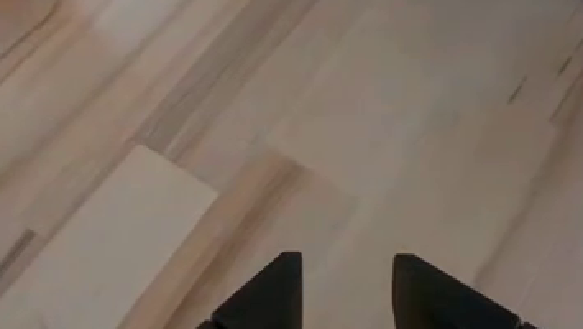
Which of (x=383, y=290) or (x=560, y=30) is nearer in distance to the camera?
(x=383, y=290)

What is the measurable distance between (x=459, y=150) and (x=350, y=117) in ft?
0.144

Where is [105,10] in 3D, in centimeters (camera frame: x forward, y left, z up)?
(24.7, 8.4, 7.0)

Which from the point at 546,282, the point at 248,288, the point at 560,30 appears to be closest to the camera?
the point at 248,288

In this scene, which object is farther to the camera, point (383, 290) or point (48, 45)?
point (48, 45)

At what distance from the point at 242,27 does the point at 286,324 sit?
18.0cm

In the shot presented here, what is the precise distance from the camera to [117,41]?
239 millimetres

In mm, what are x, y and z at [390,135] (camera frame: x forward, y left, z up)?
(208, -39, 11)

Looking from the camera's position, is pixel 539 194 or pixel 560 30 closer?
pixel 539 194

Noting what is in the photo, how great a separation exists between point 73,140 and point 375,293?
134 mm

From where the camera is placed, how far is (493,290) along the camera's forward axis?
0.585 ft

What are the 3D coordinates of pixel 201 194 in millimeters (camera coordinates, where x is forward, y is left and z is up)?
(203, 34, -12)

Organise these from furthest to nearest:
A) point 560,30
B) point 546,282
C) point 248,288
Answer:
1. point 560,30
2. point 546,282
3. point 248,288

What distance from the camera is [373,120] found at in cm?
21.1

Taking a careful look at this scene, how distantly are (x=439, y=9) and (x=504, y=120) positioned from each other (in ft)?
0.197

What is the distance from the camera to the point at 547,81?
0.213 m

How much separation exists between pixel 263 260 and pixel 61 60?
0.424ft

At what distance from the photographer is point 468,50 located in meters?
0.223

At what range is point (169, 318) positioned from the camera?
0.599ft

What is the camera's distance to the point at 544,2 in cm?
23.1

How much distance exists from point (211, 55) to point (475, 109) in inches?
4.42

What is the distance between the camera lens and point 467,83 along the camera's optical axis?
0.216m

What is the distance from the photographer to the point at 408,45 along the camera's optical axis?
226 mm
